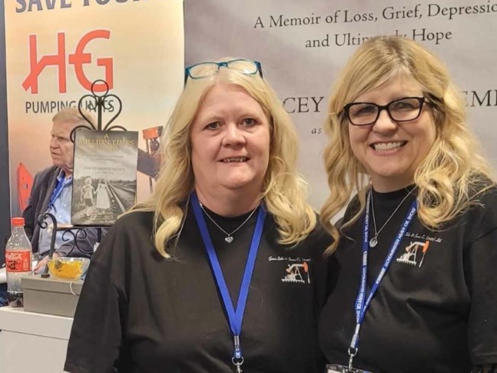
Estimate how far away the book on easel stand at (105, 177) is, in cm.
247.1
